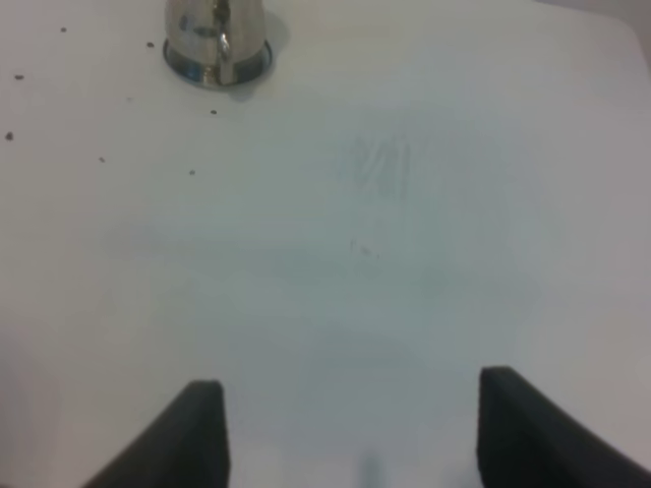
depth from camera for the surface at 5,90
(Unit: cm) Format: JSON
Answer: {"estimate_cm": 46.8}
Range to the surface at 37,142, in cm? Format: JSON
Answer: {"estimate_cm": 43.9}
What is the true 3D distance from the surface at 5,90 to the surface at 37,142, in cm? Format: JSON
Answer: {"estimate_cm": 6.4}
